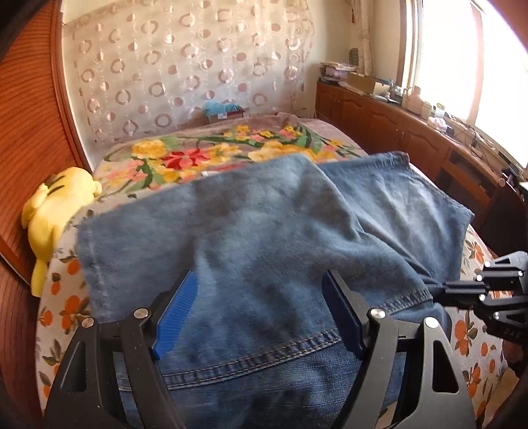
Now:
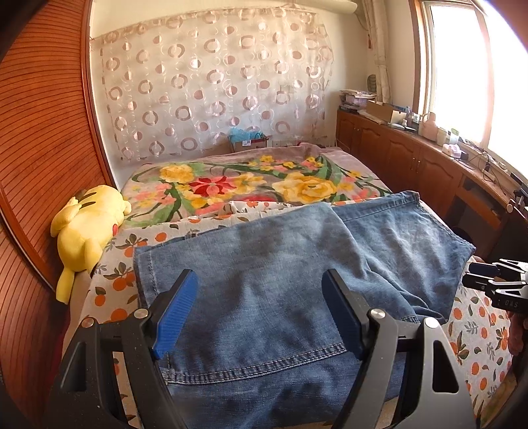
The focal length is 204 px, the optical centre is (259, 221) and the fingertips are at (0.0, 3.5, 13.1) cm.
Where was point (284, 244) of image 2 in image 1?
[250, 199]
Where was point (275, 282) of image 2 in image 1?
[239, 250]
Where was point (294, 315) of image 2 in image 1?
[266, 292]
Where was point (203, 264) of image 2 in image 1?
[149, 230]
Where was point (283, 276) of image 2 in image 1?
[250, 241]
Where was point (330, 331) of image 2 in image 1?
[317, 313]
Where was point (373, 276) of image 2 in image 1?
[368, 238]
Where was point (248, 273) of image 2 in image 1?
[204, 239]
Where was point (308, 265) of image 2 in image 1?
[282, 226]
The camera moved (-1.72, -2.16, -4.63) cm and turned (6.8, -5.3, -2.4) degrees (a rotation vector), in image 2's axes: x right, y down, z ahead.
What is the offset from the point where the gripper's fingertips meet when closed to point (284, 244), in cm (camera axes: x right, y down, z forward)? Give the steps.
Same point in image 1: (250, 199)
Lens distortion: small
With the camera's turn undone = (250, 199) rotated by (-6.8, 5.3, 2.4) degrees = (269, 223)
Disparity in y = 223 − 244 = -21 px
Pixels from centre = 223 − 221 = 2 px
Depth = (focal length × move down − pixels from centre × move ahead) ÷ disparity = (204 × (-2.16) − 2 × (-4.63)) ÷ (-21) = (-440.64 − (-9.26)) ÷ (-21) = -431.38 ÷ (-21) = 20.5 cm
Right of the camera = (x − centre x) × depth ÷ focal length = (284 − 259) × 20.5 ÷ 204 = 2.5 cm
Down from the camera = (y − centre y) × depth ÷ focal length = (244 − 221) × 20.5 ÷ 204 = 2.3 cm
From the fingertips = (right, down, depth) − fingertips = (2.5, 2.3, 20.5) − (0.0, 3.5, 13.1) = (2.5, -1.2, 7.4) cm
Would closing now pinch that exact spot? no
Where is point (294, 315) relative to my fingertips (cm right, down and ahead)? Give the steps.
Same point in image 1: (266, 292)
Lens distortion: too large to triangulate
Depth by eye ≈ 16.0 cm
Right of the camera ≈ 3.0 cm
Down from the camera ≈ 8.0 cm
From the fingertips = (right, down, depth) − fingertips = (3.0, 8.0, 16.0) − (0.0, 3.5, 13.1) = (3.0, 4.5, 2.9) cm
Would closing now pinch that exact spot? no
